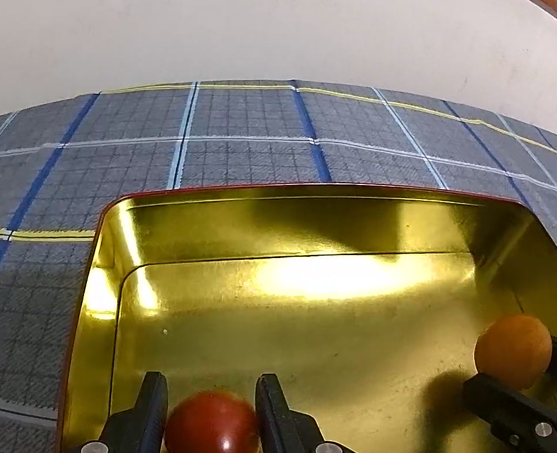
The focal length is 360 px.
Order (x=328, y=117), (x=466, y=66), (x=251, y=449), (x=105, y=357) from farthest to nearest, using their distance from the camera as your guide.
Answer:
(x=466, y=66) > (x=328, y=117) > (x=105, y=357) > (x=251, y=449)

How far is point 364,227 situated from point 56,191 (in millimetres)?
202

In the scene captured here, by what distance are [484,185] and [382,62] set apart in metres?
0.303

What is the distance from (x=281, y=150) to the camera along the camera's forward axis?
27.1 centimetres

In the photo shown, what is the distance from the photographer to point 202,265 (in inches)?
7.00

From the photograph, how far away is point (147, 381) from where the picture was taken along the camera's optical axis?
0.315ft

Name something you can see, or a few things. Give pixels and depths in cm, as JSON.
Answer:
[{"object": "gold metal tray", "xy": [266, 210], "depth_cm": 16.3}, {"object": "orange", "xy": [512, 350], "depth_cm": 11.7}, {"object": "red tomato-like fruit", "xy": [212, 438], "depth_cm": 9.8}]

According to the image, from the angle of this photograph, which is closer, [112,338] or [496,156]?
[112,338]

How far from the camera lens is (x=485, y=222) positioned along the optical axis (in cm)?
19.2

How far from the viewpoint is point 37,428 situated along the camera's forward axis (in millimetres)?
108

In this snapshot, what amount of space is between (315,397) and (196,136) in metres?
0.215

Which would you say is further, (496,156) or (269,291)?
(496,156)

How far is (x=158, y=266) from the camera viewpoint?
17.3 cm

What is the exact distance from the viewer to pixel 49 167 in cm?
23.6

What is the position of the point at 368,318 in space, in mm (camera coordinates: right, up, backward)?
(46, -43, -170)

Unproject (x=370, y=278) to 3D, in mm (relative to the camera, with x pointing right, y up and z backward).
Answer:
(49, -26, -187)

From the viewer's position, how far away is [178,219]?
156 millimetres

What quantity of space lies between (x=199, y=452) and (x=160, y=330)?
0.067 meters
